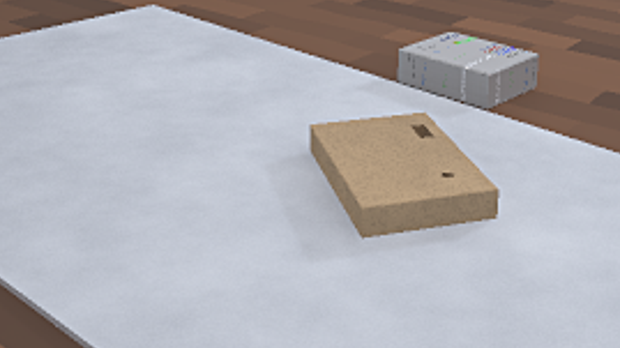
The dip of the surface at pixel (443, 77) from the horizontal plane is 89°.
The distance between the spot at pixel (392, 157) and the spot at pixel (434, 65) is 12 centimeters.
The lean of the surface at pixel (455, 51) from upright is 89°.
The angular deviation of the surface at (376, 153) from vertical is 90°.
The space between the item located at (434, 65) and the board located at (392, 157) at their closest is 5 centimeters.
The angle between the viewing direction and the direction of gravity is 65°.
